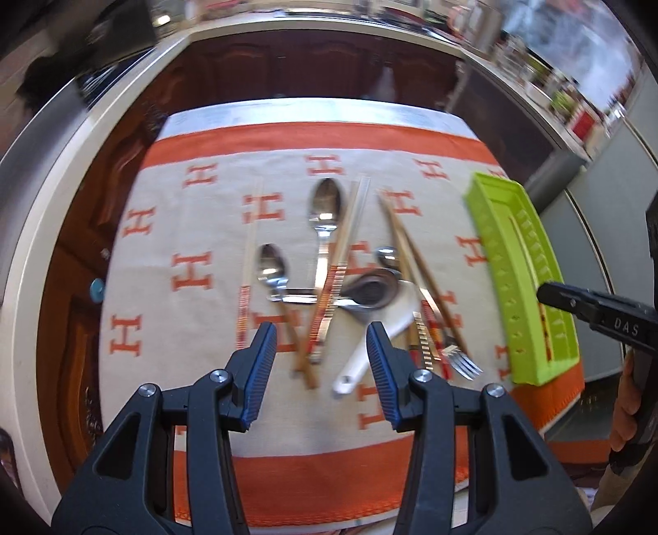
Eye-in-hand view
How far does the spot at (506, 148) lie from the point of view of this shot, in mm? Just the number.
663
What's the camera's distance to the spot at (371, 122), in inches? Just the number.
16.2
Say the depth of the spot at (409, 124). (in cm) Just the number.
42.7
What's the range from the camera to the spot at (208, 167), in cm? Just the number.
31.9
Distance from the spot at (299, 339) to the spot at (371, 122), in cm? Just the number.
39.0
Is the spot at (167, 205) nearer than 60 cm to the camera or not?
yes
